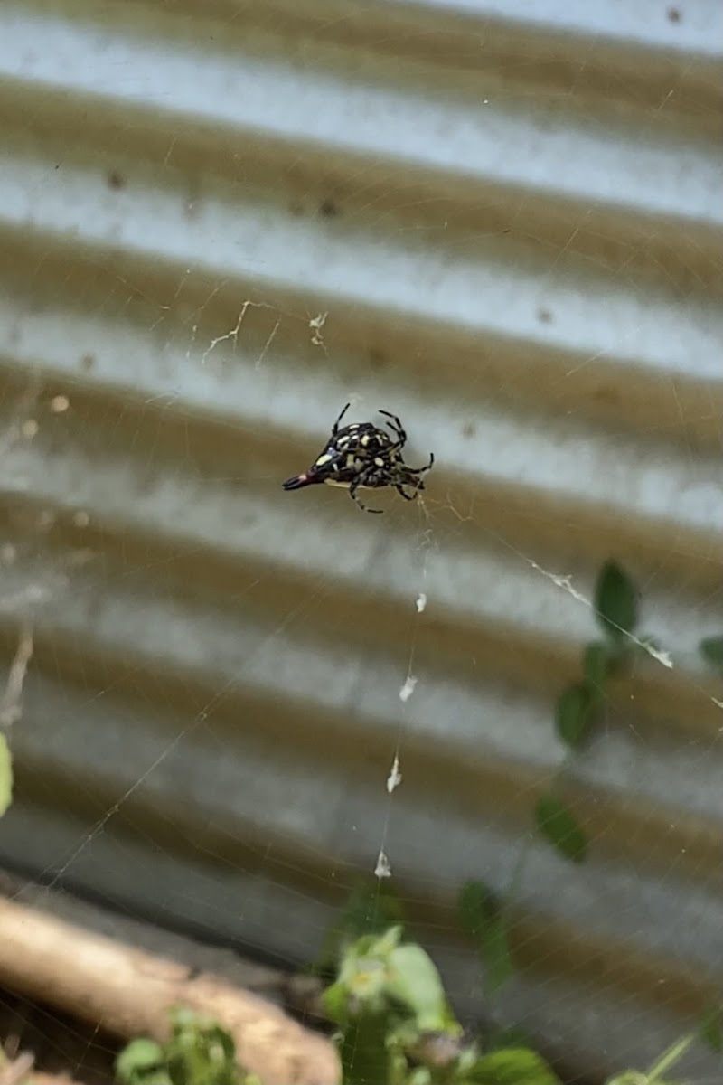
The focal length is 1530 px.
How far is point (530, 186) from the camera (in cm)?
63.5
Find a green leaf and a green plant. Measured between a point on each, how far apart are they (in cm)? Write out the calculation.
Green leaf: at (487, 932), depth ≈ 69.6 cm
Green plant: at (575, 740), depth ≈ 67.7 cm
Difference across the image ≈ 9.8 cm
Depth difference = 69.6 - 67.7 = 1.9 cm
Total distance = √(difference across the image² + depth difference²) = √(9.8² + 1.9²) = 10.0 cm
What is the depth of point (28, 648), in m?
0.722
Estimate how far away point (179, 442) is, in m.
0.686
